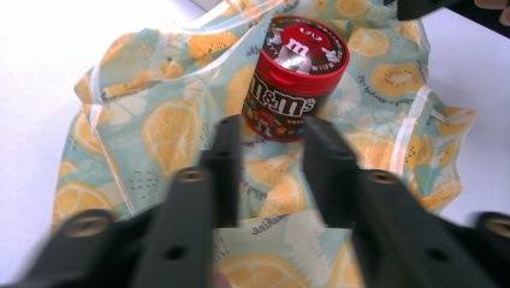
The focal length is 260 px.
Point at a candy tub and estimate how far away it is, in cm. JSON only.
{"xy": [295, 77], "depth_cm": 15.6}
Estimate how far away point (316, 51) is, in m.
0.166
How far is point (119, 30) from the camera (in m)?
0.264
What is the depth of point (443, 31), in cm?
37.8
